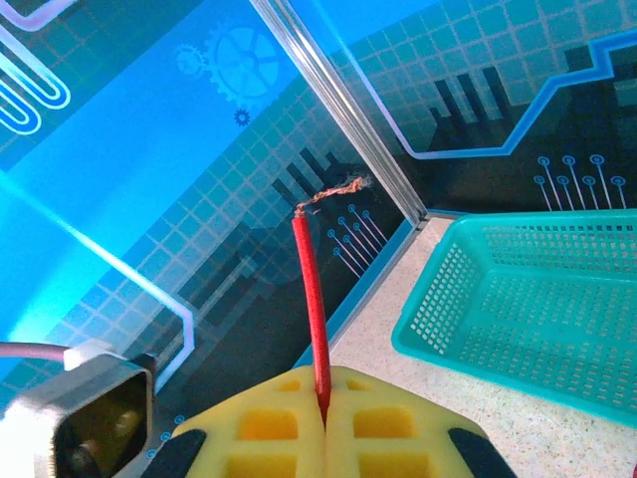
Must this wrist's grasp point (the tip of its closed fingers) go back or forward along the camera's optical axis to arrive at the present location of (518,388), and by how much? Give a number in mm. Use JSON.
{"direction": "forward", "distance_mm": 319}

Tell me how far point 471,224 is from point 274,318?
415 millimetres

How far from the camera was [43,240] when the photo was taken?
0.568 meters

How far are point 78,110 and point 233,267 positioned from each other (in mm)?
349

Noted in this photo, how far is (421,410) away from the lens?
69 millimetres

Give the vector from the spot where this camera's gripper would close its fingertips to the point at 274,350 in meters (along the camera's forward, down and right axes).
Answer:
(0.706, 0.185, -0.095)

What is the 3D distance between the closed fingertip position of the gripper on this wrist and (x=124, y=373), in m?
0.099

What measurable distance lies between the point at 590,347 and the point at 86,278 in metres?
0.723

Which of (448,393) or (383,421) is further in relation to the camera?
(448,393)

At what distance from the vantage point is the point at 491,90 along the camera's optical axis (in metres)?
0.557

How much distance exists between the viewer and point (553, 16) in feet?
1.417

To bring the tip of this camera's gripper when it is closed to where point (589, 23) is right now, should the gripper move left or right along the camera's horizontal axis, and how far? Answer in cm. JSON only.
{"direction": "right", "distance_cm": 28.8}

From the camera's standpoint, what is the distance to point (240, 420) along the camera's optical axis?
69 millimetres

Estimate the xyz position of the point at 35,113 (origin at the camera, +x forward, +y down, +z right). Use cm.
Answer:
(54.1, -18.2, -40.0)

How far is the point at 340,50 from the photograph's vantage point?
0.694 m

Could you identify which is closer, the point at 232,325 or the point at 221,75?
the point at 221,75

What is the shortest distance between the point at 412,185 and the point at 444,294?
1.125ft

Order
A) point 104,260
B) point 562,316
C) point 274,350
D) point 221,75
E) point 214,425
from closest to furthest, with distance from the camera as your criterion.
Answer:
point 214,425
point 562,316
point 104,260
point 221,75
point 274,350

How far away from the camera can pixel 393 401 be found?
7.2 cm

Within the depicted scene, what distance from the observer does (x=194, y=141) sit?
2.167 ft

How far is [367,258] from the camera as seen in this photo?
2.941 feet

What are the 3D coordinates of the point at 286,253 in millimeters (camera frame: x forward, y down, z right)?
(781, 21, -68)

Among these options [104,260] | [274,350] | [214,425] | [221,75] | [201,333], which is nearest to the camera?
[214,425]

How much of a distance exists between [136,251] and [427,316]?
477 millimetres

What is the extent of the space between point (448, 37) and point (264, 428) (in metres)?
0.594

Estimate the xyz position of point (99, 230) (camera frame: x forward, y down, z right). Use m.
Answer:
(0.604, -0.019, -0.345)

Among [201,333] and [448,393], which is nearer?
[448,393]
